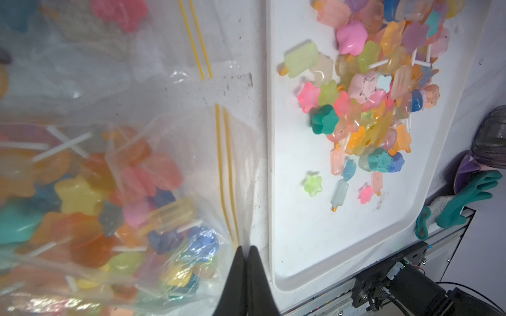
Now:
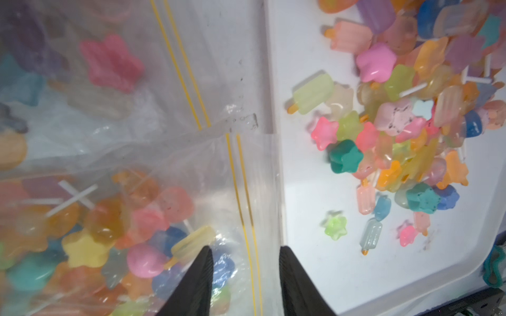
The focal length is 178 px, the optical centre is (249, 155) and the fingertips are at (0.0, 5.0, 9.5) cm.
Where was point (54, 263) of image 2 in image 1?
[42, 213]
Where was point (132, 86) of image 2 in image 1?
[136, 24]
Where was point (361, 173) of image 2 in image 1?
[336, 136]
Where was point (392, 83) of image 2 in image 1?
[363, 56]
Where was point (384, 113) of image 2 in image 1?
[356, 82]
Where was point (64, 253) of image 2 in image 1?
[56, 199]
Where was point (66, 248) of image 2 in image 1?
[59, 193]
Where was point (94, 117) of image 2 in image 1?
[91, 55]
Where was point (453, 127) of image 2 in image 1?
[404, 101]
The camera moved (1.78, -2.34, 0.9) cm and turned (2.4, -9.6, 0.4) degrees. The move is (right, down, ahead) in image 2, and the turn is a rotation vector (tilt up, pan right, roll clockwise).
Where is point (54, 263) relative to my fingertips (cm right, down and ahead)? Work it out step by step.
In image 1: (42, 213)
Lens distortion: small
Corrected for the turn = (42, 213) rotated by (-2.4, 9.6, -0.4) degrees = (99, 213)
Disparity in y = 213 - 263 = -50 px
Pixels from centre = 213 - 155 = 58 px
Depth = (focal length · move down - pixels from centre · move ahead) / disparity = (178 · (-2.34) - 58 · 0.9) / (-50) = (-416.52 - 52.2) / (-50) = -468.72 / (-50) = 9.4 cm
Right of the camera ≈ -10.3 cm
Down from the camera ≈ 5.4 cm
Offset = (right, down, depth) - fingertips = (-10.3, 5.4, 9.4) - (0.0, 5.0, 9.5) = (-10.3, 0.4, -0.1) cm
Between the fingers? no
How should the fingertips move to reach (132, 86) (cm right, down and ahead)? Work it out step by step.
In image 1: (136, 24)
Lens distortion: small
Corrected for the turn = (136, 24) rotated by (-2.4, 9.6, -0.4) degrees = (176, 46)
Disparity in x = 176 - 132 = 44 px
Pixels from centre = 176 - 249 = -73 px
Depth = (focal length · move right - pixels from centre · move ahead) / disparity = (178 · 1.78 - (-73) · 0.9) / 44 = (316.84 - (-65.7)) / 44 = 382.54 / 44 = 8.7 cm
Right of the camera ≈ -5.7 cm
Down from the camera ≈ -3.2 cm
Offset = (right, down, depth) - fingertips = (-5.7, -3.2, 8.7) - (0.0, 5.0, 9.5) = (-5.7, -8.2, -0.8) cm
Between the fingers? no
